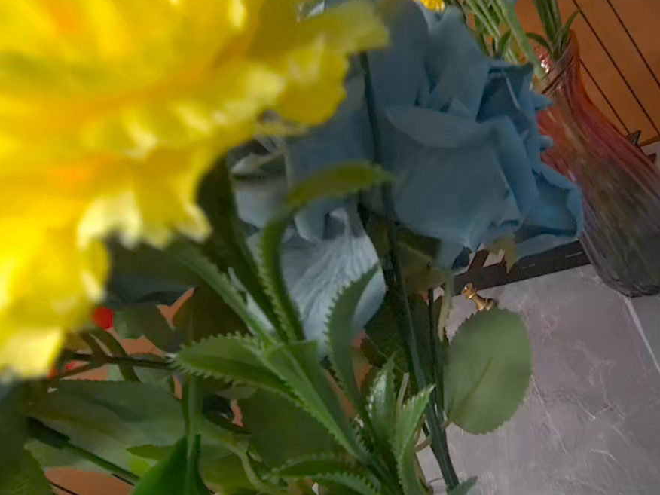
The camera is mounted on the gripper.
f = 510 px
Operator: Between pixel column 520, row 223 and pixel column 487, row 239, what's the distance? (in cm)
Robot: roughly 1.5 cm
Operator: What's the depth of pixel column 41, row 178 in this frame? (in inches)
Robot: roughly 2.8 in
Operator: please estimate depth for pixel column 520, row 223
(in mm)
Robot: roughly 143 mm
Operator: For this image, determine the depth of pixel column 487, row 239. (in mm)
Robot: roughly 136 mm
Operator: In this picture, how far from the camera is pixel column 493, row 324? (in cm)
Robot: roughly 15.0 cm
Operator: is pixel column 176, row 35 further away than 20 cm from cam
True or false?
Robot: false
